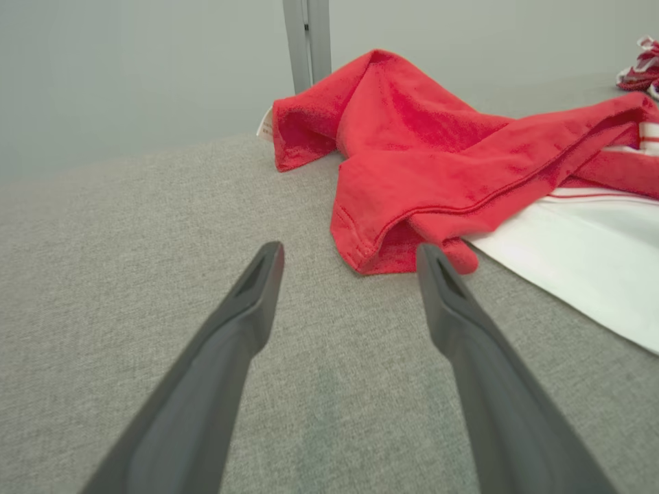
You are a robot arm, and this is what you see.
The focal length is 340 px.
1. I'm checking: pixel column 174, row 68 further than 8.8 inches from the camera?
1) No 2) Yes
2
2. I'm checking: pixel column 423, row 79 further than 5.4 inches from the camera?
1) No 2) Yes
2
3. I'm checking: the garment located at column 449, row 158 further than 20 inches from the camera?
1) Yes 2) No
2
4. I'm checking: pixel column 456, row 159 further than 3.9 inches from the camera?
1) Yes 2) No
1
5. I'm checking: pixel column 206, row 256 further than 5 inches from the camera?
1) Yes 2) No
1
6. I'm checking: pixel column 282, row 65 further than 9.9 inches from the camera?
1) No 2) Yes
2
